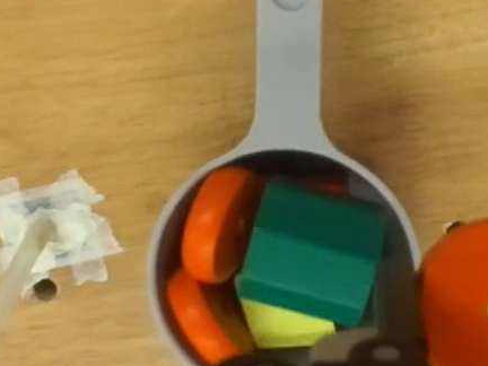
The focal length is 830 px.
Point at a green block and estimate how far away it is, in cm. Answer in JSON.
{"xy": [313, 251], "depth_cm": 24.0}
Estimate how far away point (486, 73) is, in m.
0.303
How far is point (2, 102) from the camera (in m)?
0.300
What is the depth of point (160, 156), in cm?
30.6
